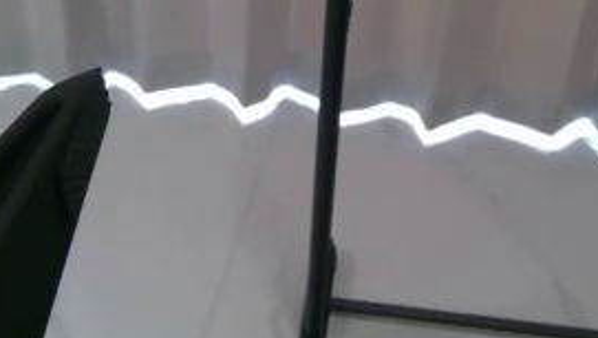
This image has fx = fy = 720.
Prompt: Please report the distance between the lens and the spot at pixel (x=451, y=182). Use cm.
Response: I'd estimate 132.9 centimetres.

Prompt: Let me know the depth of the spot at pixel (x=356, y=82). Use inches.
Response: Depth: 55.4 inches.

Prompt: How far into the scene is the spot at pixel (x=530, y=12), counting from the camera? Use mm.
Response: Roughly 1247 millimetres.

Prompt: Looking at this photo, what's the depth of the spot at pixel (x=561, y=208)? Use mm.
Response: I'd estimate 1289 millimetres.

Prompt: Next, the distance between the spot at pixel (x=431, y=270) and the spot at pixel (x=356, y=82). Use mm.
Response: Straight line: 428 millimetres.

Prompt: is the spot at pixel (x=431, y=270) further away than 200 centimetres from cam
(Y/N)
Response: N.

